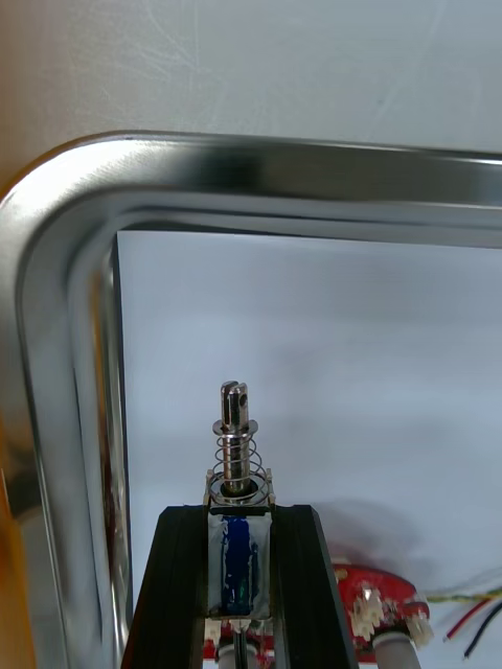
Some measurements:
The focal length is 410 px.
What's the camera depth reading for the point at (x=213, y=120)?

11.1 centimetres.

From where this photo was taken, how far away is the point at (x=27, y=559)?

11.6 centimetres.

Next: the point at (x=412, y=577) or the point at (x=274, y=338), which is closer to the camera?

The point at (x=274, y=338).

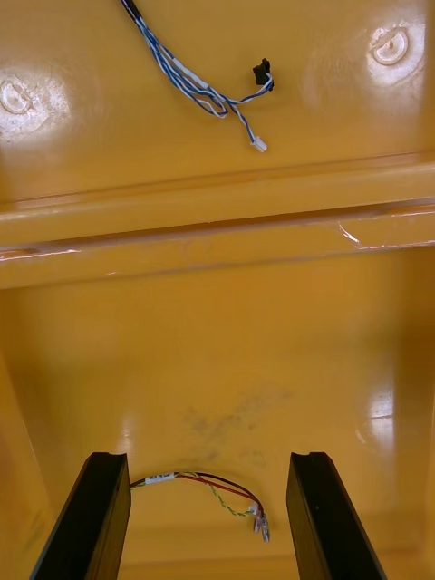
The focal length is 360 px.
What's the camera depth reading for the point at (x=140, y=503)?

28.4 centimetres.

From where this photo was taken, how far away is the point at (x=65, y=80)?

19.6 centimetres.

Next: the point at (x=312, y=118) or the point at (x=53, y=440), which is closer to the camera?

The point at (x=312, y=118).

